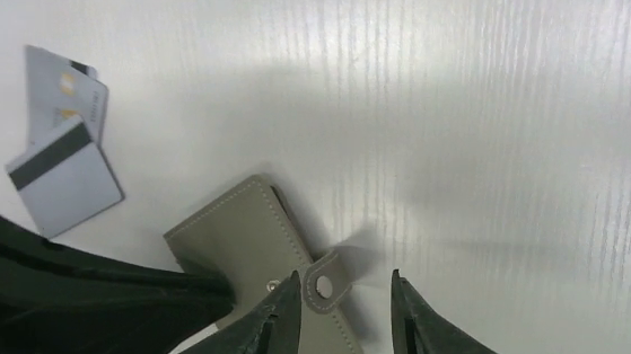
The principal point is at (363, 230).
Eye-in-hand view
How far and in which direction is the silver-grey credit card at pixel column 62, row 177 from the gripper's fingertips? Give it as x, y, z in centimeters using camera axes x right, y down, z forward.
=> [-17.9, -5.2, 12.1]
